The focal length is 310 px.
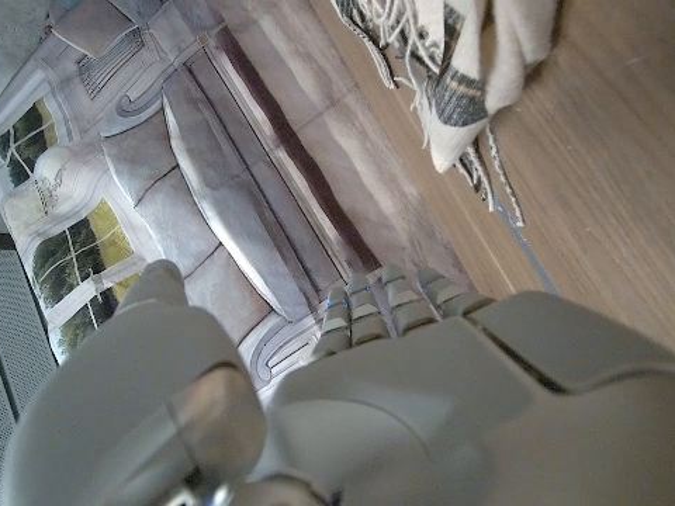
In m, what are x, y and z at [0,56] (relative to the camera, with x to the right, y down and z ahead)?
(-0.929, -0.497, 0.799)

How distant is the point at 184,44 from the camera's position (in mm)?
685

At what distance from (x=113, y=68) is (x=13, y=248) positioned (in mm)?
1133

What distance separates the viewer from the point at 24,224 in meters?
0.705

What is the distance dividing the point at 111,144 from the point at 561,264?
33.62 inches

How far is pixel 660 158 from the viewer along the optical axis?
14.3 centimetres

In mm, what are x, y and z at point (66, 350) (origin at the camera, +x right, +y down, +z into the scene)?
(-594, 197, 633)

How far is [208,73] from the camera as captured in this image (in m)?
0.665

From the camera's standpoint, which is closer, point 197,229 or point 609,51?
point 609,51

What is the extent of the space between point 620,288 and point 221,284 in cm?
57.9

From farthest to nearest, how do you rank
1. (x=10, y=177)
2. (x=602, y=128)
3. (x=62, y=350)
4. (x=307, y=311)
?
(x=10, y=177) > (x=62, y=350) > (x=307, y=311) > (x=602, y=128)

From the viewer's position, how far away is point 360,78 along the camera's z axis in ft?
1.851

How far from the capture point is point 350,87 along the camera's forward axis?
618 millimetres

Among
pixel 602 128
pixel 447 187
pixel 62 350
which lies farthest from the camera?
pixel 62 350

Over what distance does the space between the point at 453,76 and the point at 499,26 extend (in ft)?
0.116

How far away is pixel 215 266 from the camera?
617 millimetres

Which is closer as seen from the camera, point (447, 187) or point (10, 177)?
point (447, 187)

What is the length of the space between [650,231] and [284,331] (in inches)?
19.44

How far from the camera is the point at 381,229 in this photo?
0.575 metres

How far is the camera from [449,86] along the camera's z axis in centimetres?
19.1

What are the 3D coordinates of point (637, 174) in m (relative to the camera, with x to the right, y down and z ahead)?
(0.137, -0.033, 0.157)

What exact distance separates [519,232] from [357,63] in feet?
1.250
